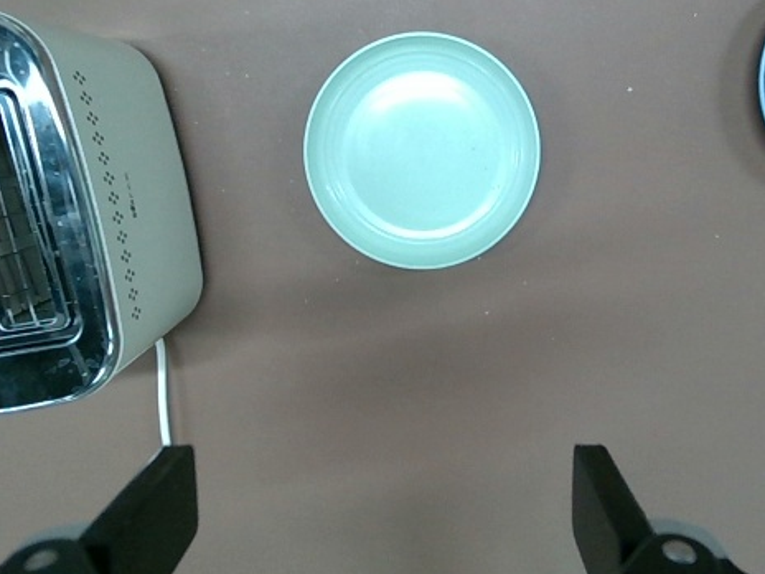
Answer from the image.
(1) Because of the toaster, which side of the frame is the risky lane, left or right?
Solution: Left
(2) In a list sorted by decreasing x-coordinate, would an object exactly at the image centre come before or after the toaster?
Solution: Before
